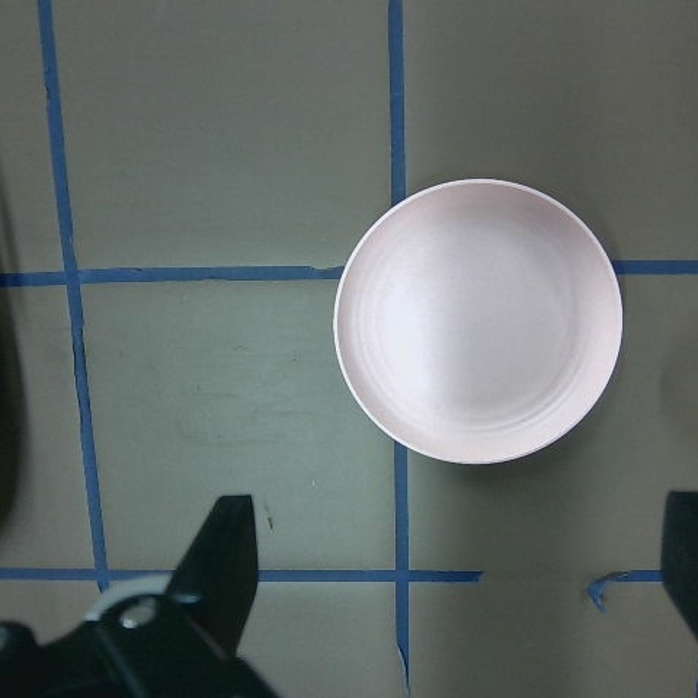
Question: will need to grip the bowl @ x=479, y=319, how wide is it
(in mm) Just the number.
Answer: 197

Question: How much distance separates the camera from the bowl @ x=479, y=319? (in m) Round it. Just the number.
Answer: 0.49

